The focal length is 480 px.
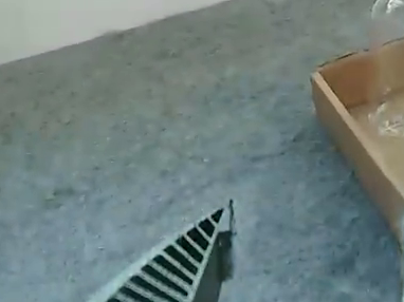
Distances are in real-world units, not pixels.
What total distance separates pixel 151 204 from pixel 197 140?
60mm

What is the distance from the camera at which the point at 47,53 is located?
1.541 ft

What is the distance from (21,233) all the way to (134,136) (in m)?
0.099

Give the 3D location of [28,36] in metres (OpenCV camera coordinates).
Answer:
(-0.161, -0.108, 0.466)

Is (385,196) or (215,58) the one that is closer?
(385,196)

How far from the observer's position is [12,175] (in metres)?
0.360

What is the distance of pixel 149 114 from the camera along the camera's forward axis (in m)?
0.373

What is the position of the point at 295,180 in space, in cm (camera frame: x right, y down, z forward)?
(5.8, 1.8, 29.5)

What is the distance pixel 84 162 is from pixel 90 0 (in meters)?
0.181

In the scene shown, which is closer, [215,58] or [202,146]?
[202,146]

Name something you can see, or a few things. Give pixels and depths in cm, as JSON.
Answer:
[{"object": "carpet", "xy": [68, 157], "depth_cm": 36.0}]

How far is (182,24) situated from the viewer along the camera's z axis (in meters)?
0.454

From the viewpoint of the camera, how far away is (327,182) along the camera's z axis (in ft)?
0.944

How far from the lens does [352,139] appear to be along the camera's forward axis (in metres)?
0.260

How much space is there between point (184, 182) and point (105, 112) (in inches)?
4.29

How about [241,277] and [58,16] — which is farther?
[58,16]

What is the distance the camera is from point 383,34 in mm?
252

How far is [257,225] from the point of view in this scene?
27.9cm
